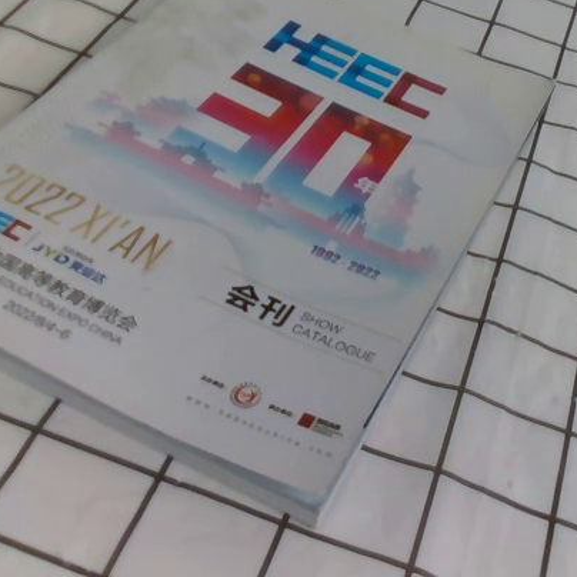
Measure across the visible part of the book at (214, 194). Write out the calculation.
True span ≈ 21.5 cm
Opposite edges: (35, 103), (434, 306)
Apparent span = √((434 - 35)² + (306 - 103)²) = 448 px
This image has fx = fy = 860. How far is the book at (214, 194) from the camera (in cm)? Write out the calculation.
Distance = focal length · true span / apparent span = 860 · 21.5 / 448 = 41.3 cm
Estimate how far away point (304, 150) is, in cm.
43.6
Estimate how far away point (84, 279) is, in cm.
35.8
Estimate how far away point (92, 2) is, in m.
0.490
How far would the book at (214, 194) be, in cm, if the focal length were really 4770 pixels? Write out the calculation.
Distance = focal length · true span / apparent span = 4770 · 21.5 / 448 = 228.9 cm
